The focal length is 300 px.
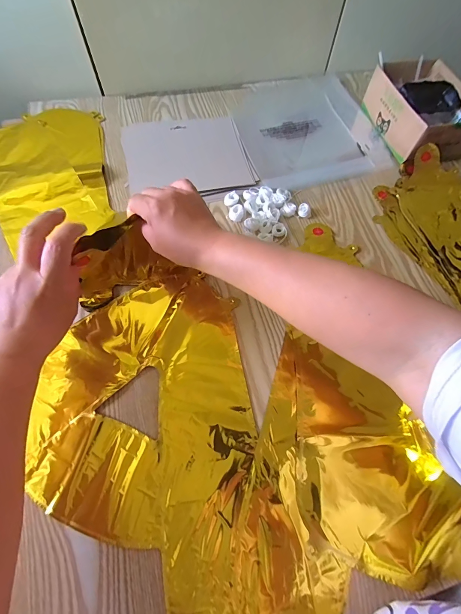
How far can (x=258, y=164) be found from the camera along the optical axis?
502 mm

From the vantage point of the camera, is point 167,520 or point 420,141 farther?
point 420,141

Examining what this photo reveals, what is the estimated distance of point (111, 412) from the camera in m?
0.325

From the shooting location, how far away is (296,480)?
30.2cm

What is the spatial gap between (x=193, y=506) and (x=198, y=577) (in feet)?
0.171

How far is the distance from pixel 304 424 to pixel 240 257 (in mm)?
194

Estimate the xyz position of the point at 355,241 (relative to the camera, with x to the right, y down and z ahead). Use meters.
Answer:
(0.185, -0.097, 0.442)

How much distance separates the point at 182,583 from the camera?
260 millimetres

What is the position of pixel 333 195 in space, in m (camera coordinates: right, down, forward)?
(0.167, -0.181, 0.484)

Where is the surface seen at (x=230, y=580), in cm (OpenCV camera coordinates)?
(0.0, 24.0, 26.2)

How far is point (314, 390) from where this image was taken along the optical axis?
1.129 feet

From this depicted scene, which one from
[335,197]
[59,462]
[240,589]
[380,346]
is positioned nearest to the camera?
[380,346]

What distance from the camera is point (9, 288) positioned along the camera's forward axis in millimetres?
256

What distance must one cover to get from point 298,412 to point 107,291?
277 millimetres

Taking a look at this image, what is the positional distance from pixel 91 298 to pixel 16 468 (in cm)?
20.4

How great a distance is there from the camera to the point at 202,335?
0.366 meters

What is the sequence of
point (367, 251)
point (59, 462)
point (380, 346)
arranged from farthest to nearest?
point (367, 251)
point (59, 462)
point (380, 346)

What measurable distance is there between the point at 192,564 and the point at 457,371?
0.272 m

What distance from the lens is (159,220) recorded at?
0.302m

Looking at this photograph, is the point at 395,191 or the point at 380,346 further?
the point at 395,191

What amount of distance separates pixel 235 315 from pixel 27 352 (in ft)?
0.726

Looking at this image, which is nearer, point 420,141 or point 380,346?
point 380,346

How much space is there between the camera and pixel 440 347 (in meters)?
0.204
